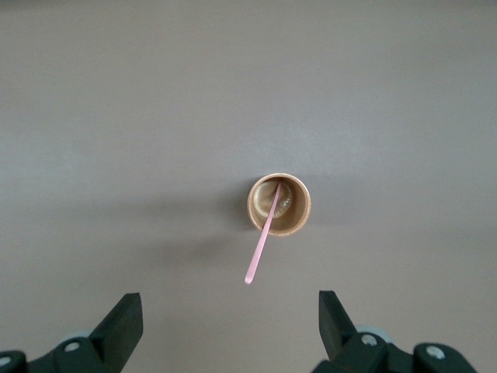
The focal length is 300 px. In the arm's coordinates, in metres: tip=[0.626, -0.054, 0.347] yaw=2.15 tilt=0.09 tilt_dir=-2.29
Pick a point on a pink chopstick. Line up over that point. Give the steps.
Pink chopstick: at (249, 277)
Where the gripper would land: (247, 218)
Error right in the image ~ 0.007 m
Error up in the image ~ -0.052 m
Image right, in the arm's axes = (cos(yaw), sin(yaw)) = (cos(2.15), sin(2.15)) = (-0.547, 0.837)
Image up, in the arm's axes = (-sin(yaw), cos(yaw)) = (-0.837, -0.547)
Move = error right * image right + error up * image up = 0.007 * (-0.547, 0.837) + (-0.052) * (-0.837, -0.547) = (0.040, 0.034) m
Target = tip + move = (0.626, -0.054) + (0.040, 0.034) = (0.666, -0.020) m
Length of the move = sqrt(0.040**2 + 0.034**2) = 0.052 m
Lined up before moving (within 0.02 m)? 0.052 >= 0.02, so no
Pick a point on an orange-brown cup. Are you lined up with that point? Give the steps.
Orange-brown cup: at (296, 215)
Where the gripper would land: (247, 218)
Error right in the image ~ 0.071 m
Error up in the image ~ 0.013 m
Image right, in the arm's axes = (cos(yaw), sin(yaw)) = (cos(2.15), sin(2.15)) = (-0.547, 0.837)
Image up, in the arm's axes = (-sin(yaw), cos(yaw)) = (-0.837, -0.547)
Move = error right * image right + error up * image up = 0.071 * (-0.547, 0.837) + 0.013 * (-0.837, -0.547) = (-0.050, 0.052) m
Target = tip + move = (0.626, -0.054) + (-0.050, 0.052) = (0.576, -0.002) m
Length of the move = sqrt((-0.050)**2 + 0.052**2) = 0.072 m
Lined up (within 0.02 m)? 0.072 >= 0.02, so no
